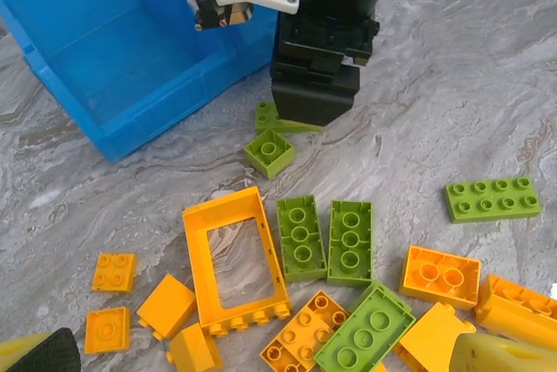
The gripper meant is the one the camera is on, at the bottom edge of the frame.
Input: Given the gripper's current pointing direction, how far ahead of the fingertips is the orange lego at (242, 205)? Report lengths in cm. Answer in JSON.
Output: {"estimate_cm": 21.7}
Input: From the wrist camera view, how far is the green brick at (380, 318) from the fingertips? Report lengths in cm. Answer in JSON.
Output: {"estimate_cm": 18.4}
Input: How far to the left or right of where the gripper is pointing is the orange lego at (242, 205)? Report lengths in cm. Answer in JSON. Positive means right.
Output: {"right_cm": -1.4}
